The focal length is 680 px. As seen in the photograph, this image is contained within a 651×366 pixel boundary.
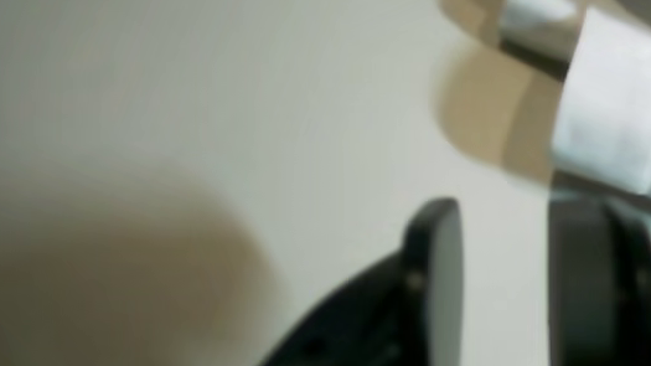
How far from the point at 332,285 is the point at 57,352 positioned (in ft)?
0.25

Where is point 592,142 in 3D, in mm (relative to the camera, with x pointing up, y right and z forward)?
(11, 65, 160)

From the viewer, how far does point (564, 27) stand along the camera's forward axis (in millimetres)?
189

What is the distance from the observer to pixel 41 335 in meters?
0.21

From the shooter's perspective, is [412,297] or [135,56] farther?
[135,56]

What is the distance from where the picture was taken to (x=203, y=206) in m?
0.21

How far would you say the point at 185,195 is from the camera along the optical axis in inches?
8.37

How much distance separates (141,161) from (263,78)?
0.140ft

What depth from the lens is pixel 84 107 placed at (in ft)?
0.77

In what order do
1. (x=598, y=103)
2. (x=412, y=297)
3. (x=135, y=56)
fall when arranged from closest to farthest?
(x=412, y=297), (x=598, y=103), (x=135, y=56)

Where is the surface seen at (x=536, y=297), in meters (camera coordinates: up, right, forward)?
(-0.029, 0.054, 0.170)

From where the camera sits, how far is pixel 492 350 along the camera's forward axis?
167 mm

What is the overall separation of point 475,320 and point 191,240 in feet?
0.27

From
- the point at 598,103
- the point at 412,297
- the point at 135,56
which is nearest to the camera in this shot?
the point at 412,297

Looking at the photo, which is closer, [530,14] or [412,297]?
[412,297]

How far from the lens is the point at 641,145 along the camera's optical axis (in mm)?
155

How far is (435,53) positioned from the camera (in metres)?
0.21

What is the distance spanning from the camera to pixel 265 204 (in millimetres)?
204

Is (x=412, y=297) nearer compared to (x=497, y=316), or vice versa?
(x=412, y=297)

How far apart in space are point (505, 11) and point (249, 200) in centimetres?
9.1

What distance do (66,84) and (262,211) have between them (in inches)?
3.08

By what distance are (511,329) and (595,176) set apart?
0.05m

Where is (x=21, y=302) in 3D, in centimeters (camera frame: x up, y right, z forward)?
(-3.4, -8.0, 21.3)
